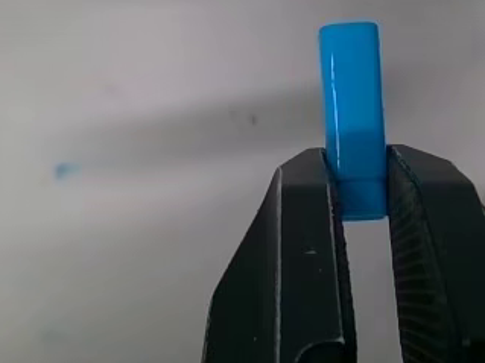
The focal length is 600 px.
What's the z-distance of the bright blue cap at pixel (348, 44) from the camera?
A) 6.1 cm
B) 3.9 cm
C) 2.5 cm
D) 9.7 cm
D
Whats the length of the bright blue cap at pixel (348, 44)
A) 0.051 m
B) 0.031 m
B
